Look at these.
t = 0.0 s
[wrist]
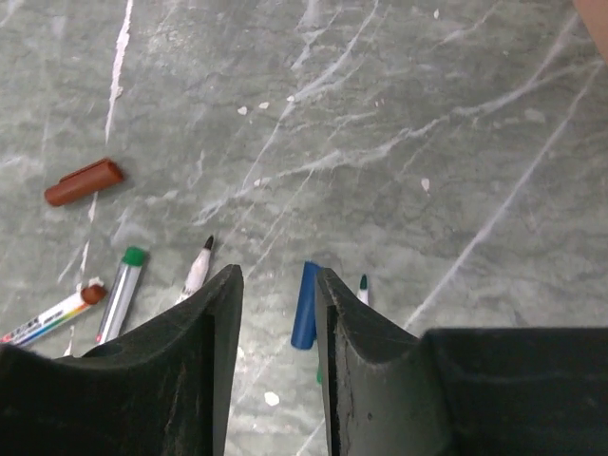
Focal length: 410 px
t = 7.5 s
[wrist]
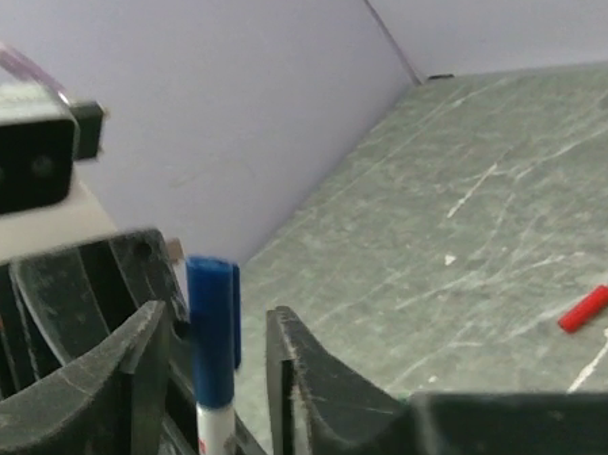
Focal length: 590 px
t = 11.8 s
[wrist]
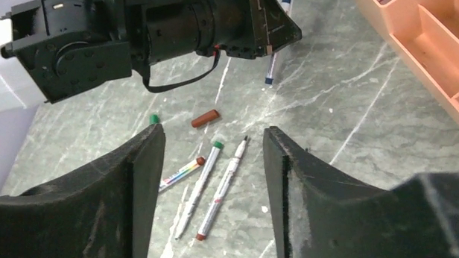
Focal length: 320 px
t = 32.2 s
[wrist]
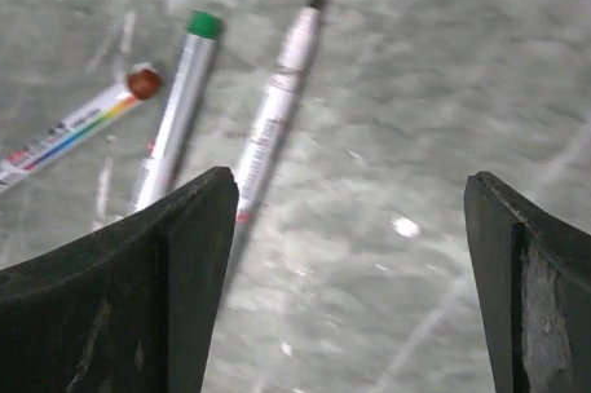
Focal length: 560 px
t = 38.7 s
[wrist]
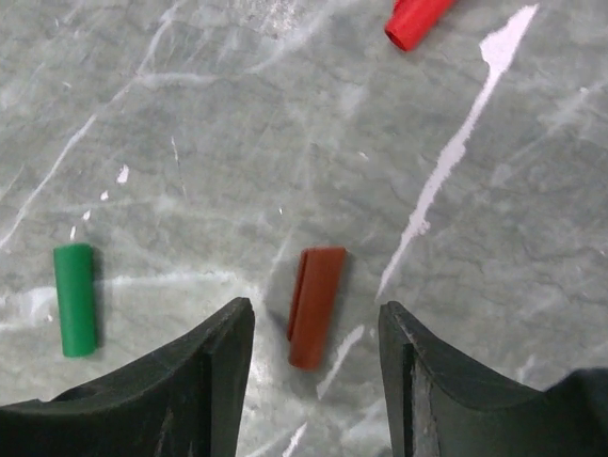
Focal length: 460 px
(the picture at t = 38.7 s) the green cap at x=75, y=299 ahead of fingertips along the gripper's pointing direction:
12 millimetres.
